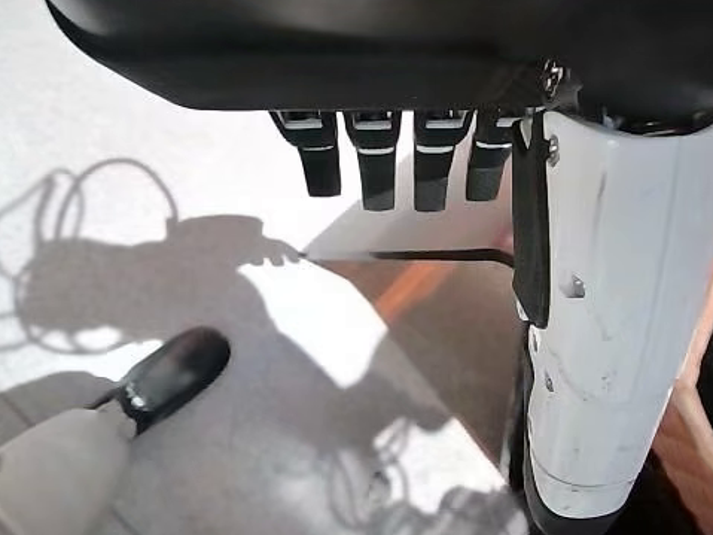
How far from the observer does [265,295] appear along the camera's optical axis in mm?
577

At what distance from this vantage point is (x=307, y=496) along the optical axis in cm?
58.6

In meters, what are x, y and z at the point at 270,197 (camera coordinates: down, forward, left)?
(-0.082, 0.572, 0.100)

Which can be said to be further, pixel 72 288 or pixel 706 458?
pixel 72 288

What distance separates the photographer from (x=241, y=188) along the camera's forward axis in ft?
1.84

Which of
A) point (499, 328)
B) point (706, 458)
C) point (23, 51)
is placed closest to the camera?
point (706, 458)

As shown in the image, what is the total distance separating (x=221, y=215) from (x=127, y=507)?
310 mm

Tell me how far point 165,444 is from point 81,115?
0.35 metres

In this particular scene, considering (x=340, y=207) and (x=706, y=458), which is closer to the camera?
(x=706, y=458)

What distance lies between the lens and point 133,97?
0.53 m

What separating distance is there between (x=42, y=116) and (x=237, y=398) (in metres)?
0.35

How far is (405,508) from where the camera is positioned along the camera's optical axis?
2.053 feet

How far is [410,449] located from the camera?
2.078 feet

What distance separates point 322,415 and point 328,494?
0.299 feet

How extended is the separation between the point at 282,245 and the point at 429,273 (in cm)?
20.4

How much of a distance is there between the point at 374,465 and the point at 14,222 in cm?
47.4

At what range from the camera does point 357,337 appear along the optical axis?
0.62 meters

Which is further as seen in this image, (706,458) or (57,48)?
(57,48)

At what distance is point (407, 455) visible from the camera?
2.074 ft

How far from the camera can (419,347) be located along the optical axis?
0.65 metres

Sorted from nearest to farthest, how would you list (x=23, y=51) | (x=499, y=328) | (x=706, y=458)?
(x=706, y=458) < (x=23, y=51) < (x=499, y=328)

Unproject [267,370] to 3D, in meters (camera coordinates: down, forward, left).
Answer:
(0.118, 0.578, 0.101)

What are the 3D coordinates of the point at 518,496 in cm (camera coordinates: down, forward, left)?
(32.2, 67.7, -22.9)
